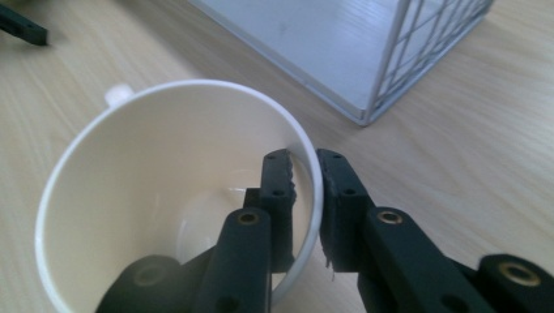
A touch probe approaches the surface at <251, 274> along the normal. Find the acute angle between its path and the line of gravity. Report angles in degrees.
41
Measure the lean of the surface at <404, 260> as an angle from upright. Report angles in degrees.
49
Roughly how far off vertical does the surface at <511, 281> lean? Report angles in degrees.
46
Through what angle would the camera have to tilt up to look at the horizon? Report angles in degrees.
61
